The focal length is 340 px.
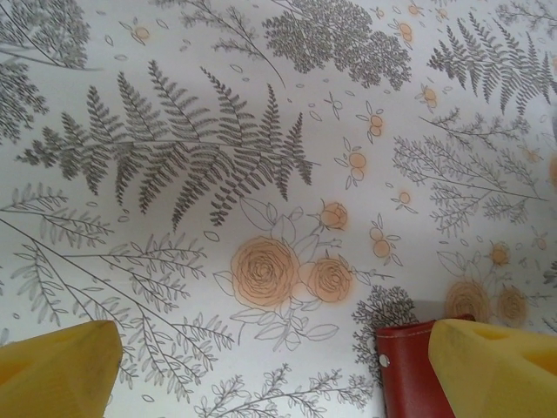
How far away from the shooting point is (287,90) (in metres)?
0.227

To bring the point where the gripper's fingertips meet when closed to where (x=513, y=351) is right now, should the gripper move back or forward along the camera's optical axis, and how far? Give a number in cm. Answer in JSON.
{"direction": "back", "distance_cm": 2.3}

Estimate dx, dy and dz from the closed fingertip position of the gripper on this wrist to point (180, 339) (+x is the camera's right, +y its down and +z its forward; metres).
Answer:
(-0.053, 0.032, 0.078)

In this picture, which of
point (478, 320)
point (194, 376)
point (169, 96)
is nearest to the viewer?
point (194, 376)

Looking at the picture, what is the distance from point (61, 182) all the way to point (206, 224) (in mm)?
76

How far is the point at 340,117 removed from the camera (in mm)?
235

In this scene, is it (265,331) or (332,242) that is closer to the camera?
(265,331)

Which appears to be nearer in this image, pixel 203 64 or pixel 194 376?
pixel 194 376

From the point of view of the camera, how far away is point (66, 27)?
189mm

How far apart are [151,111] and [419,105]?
19.6cm

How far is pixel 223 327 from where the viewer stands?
0.180 metres

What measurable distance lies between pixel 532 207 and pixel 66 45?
35.0 cm

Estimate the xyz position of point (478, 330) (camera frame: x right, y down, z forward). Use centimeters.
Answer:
(4.9, 3.0, 8.4)

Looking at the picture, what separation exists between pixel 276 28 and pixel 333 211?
13.4 centimetres

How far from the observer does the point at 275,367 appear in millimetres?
183

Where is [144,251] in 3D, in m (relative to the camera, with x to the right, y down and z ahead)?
(-0.071, 0.022, 0.176)

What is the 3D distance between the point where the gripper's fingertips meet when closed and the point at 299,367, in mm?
108

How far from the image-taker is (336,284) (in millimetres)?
206

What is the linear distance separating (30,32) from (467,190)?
300mm

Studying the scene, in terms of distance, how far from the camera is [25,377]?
6.3 cm

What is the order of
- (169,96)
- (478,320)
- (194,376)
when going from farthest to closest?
(478,320) → (169,96) → (194,376)

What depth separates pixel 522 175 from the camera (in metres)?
0.282

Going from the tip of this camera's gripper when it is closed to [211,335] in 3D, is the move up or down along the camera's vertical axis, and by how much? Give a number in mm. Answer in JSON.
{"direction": "down", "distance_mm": 32}

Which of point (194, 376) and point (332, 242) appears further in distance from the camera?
point (332, 242)

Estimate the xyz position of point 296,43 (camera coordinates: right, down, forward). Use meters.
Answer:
(0.010, -0.116, 0.237)

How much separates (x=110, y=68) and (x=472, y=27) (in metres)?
0.307

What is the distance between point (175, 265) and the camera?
0.179 metres
